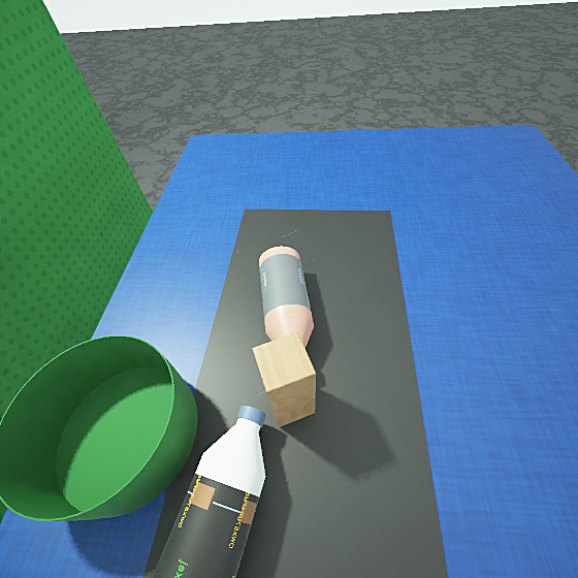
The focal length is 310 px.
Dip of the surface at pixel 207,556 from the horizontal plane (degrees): 22
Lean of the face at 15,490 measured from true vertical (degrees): 0
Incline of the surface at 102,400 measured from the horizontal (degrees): 0
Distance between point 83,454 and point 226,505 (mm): 204
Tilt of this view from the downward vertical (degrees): 37
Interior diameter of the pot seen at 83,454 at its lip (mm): 167
